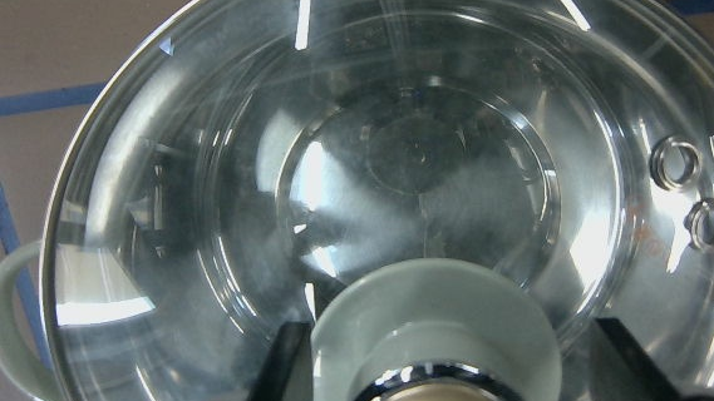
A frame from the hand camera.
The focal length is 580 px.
I'm teleoperating. How do I nudge the gripper in its own frame to get to the lid near (x=397, y=90)? Answer in cm.
=> You'd move 1.6 cm left, 6.6 cm up and 9.8 cm forward.
